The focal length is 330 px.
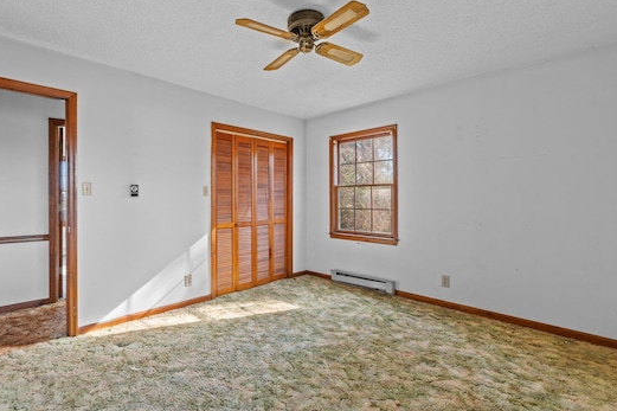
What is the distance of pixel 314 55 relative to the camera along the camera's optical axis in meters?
2.89

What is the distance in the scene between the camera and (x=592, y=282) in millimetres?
2902

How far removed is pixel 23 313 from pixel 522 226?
5210mm

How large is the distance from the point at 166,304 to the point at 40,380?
1417 millimetres

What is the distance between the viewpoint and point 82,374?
224 centimetres

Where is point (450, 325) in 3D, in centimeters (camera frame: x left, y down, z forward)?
(-135, 114, 324)

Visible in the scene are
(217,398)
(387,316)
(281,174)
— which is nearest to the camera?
(217,398)

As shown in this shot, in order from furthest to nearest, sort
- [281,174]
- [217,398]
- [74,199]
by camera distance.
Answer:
[281,174]
[74,199]
[217,398]

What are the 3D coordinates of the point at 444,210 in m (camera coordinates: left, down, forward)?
(-1.53, 0.05, 3.79)

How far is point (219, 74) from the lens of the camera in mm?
3306

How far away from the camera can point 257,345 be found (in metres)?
2.74

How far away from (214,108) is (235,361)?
2.88 metres

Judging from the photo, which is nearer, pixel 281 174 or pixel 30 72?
pixel 30 72

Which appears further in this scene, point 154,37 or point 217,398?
point 154,37

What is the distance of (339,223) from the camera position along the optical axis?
4918mm

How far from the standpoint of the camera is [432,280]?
12.7 feet

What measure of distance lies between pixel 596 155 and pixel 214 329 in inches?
144

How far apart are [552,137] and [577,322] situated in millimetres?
1630

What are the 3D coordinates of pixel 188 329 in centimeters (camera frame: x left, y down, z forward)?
(111, 115, 306)

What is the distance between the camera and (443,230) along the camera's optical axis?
12.5ft

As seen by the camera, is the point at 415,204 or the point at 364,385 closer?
the point at 364,385

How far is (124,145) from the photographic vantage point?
3.20 m

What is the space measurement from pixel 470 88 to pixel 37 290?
5.35 metres
